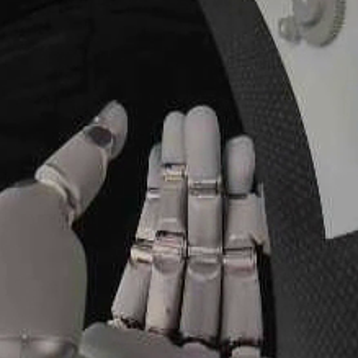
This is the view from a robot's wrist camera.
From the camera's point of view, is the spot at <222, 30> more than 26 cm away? Yes.
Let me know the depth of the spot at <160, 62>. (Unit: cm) From the lens, the spot at <160, 62> is about 83.7 cm away.
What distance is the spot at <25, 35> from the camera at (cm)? Looking through the camera, the spot at <25, 35> is about 93.4 cm away.
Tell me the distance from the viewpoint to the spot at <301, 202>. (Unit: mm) From the lens, the spot at <301, 202> is about 242 mm away.
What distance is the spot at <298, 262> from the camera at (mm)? The z-distance from the camera to the spot at <298, 262> is 251 mm.
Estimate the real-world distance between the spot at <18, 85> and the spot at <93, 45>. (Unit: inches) Between the spot at <18, 85> and the spot at <93, 45>, the distance is 15.3 in.
